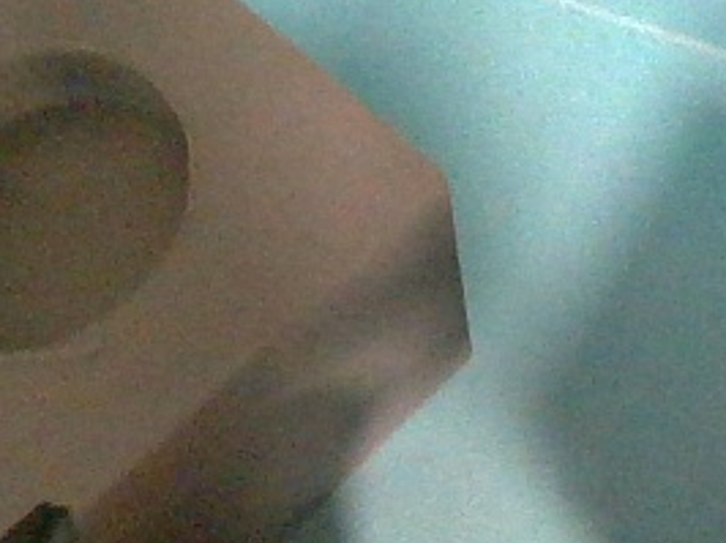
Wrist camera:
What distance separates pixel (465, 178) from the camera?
Maybe 24.2 centimeters.

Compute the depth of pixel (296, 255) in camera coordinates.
Roughly 15.1 centimeters.

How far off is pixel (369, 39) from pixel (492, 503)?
They're about 11.3 centimeters apart.

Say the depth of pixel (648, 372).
About 21.9 centimeters from the camera.

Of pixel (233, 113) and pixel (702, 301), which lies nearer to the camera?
Pixel (233, 113) is closer.

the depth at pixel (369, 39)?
Close to 25.8 centimeters.

